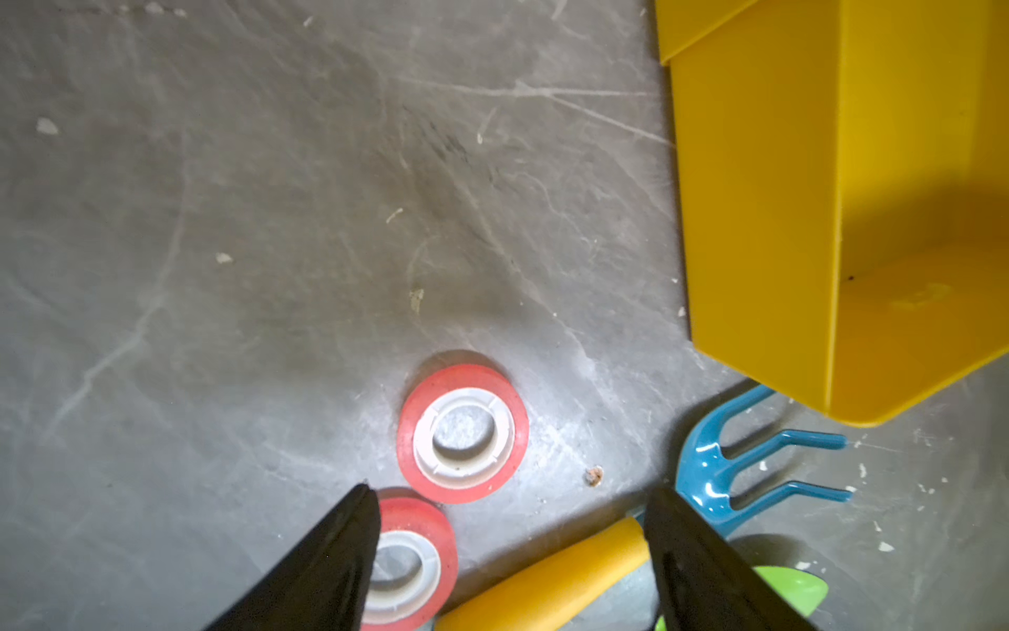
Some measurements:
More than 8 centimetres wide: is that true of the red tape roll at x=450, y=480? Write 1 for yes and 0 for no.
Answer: 0
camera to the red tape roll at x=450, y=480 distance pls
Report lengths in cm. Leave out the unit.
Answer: 14.5
